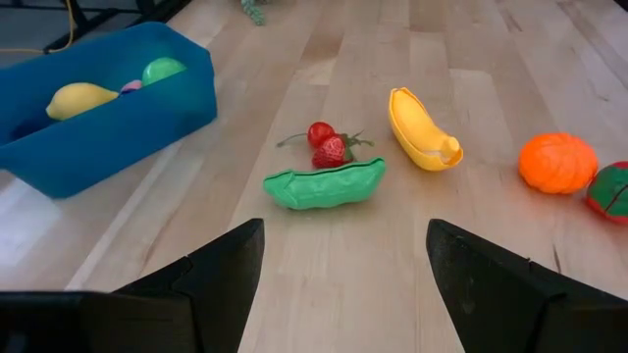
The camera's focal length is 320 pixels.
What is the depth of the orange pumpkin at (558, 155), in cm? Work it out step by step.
True span: about 4.8 cm
Edges: (558, 132), (558, 192)
Span in pixels = 192 - 132 = 60 px
Distance = focal length * true span / span in pixels = 320 * 4.8 / 60 = 25.6 cm
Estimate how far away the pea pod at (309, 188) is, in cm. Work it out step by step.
True span: about 8.2 cm
Edges: (270, 194), (381, 179)
Span in pixels = sqrt((381 - 270)^2 + (194 - 179)^2) = 112 px
Distance = focal length * true span / span in pixels = 320 * 8.2 / 112 = 23.4 cm
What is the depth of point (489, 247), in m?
0.083
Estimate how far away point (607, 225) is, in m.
0.231
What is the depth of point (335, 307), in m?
0.197
